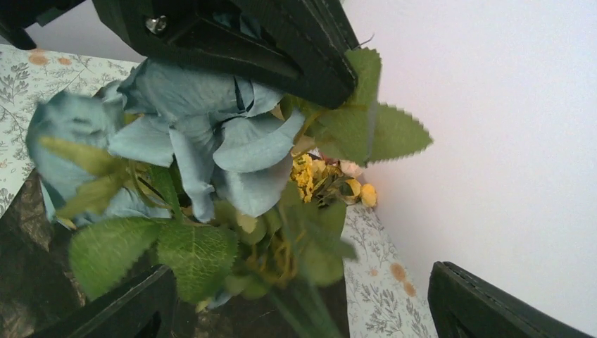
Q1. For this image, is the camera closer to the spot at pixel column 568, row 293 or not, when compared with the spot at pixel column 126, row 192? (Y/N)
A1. N

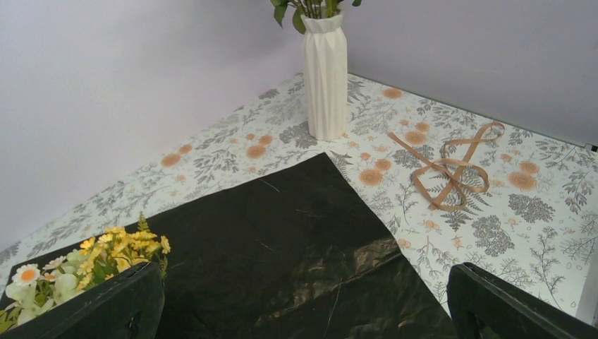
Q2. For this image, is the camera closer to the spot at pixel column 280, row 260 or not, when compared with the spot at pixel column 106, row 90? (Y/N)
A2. Y

